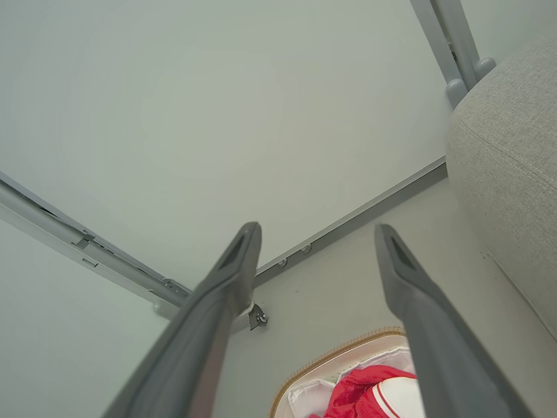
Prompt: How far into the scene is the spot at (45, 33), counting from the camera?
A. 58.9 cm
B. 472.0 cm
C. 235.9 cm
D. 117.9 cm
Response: A

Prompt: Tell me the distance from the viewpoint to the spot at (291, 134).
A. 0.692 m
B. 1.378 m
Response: A

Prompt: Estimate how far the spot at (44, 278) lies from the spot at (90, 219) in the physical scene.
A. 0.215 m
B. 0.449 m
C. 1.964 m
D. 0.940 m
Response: A

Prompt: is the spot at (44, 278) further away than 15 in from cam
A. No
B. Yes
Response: B

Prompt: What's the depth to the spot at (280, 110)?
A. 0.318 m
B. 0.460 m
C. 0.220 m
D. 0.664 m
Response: D

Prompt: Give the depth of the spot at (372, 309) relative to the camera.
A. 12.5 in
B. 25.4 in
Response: B

